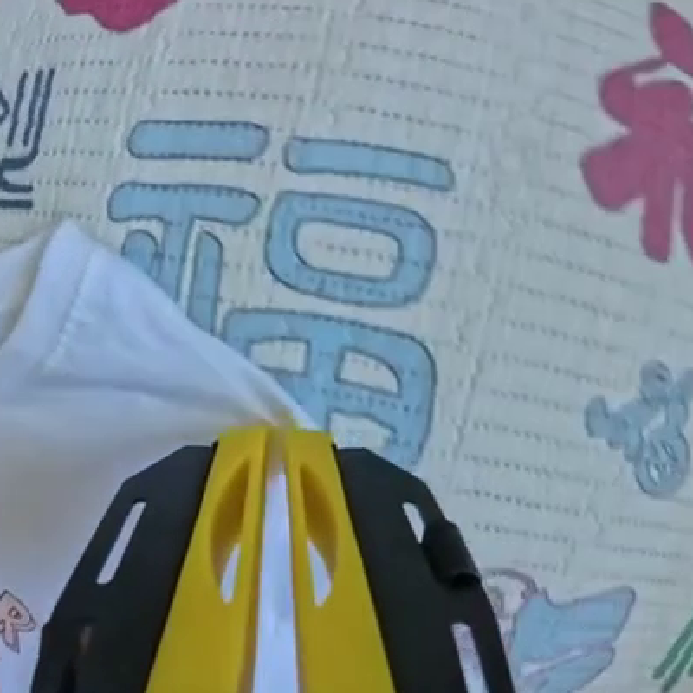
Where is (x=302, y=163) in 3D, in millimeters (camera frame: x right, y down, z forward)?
(-10, -44, 115)

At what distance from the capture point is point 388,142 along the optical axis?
118 millimetres

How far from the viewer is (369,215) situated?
119 mm

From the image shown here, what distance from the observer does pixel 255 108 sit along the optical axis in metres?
0.116

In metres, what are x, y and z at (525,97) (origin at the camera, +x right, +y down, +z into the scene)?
(0.048, -0.067, 0.121)

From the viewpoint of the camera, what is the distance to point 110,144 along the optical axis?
113mm

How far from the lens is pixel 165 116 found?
113mm

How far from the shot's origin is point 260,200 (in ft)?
0.385

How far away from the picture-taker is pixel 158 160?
114mm

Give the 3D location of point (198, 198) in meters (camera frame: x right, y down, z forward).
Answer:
(-0.036, -0.038, 0.117)

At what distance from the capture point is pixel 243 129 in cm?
11.5

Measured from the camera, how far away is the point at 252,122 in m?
0.115
